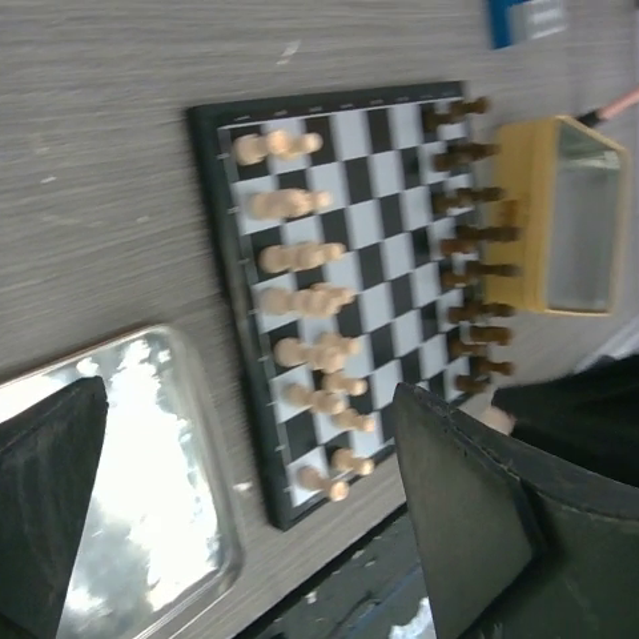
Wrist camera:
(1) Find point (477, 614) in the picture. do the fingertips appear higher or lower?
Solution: higher
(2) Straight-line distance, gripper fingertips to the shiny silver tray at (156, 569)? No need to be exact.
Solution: 0.24 m
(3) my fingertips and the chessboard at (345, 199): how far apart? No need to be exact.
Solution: 0.28 m
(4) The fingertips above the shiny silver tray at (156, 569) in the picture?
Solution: yes
